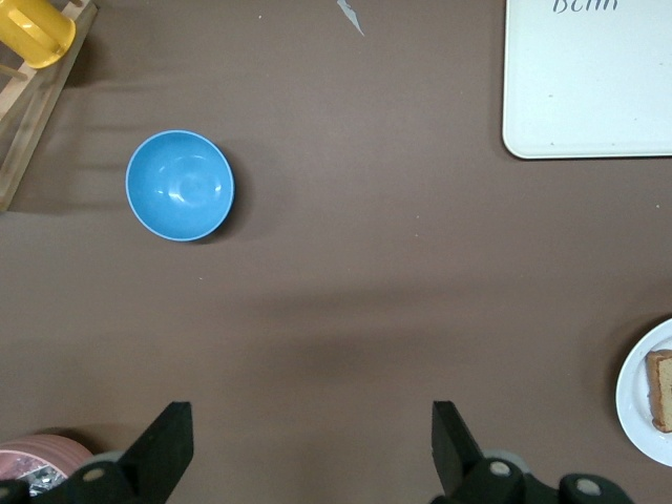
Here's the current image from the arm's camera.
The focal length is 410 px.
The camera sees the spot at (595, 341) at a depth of 55.6 centimeters.
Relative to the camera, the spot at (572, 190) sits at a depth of 53.1 centimeters.
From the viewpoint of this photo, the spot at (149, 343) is 57.5 centimeters away.
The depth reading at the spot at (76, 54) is 51.9 centimeters.
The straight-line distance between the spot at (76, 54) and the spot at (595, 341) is 79.0 centimeters.
